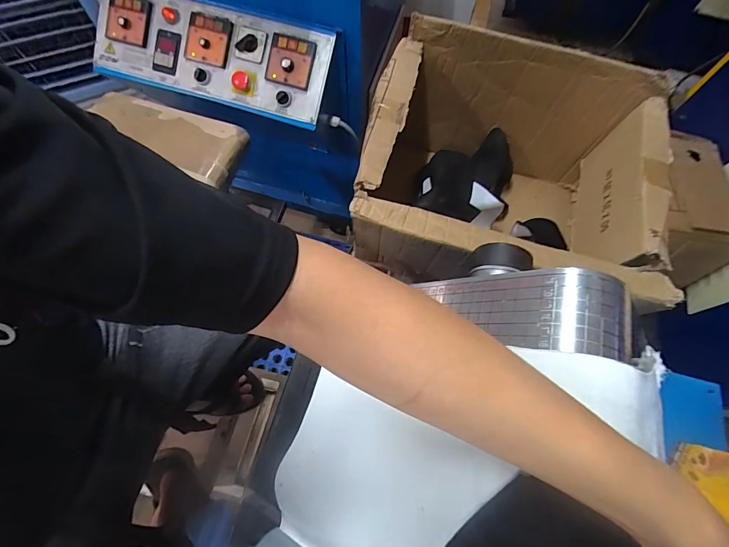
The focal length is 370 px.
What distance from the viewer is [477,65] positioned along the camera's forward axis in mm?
740

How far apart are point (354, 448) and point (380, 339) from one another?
21.1 centimetres

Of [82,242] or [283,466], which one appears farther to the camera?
[283,466]

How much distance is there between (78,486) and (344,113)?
931mm

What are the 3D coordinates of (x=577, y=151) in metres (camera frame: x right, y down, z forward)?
(0.496, -0.282, 0.861)

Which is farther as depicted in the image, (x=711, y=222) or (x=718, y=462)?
(x=711, y=222)

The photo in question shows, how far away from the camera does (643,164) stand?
618 millimetres

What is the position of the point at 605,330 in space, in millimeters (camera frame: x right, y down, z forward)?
(167, 40, 255)

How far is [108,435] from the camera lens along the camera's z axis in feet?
1.26

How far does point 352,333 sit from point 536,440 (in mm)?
104

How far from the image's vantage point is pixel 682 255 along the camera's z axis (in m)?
1.06

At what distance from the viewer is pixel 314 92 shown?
0.78 metres

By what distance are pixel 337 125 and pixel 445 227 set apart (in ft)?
1.55

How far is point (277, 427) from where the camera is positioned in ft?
1.44

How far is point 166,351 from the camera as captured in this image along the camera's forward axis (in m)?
0.45

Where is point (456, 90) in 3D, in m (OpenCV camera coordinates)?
(0.200, -0.394, 0.801)

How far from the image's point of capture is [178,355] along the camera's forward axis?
454 mm

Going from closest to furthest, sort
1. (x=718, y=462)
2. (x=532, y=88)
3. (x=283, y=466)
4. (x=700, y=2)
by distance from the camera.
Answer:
(x=283, y=466), (x=718, y=462), (x=532, y=88), (x=700, y=2)

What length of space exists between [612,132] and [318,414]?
2.711 feet

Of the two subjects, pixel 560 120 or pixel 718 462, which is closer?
pixel 718 462

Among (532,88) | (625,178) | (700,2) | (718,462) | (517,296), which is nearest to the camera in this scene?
(517,296)

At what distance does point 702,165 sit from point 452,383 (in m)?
1.43

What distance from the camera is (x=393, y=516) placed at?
10.96 inches
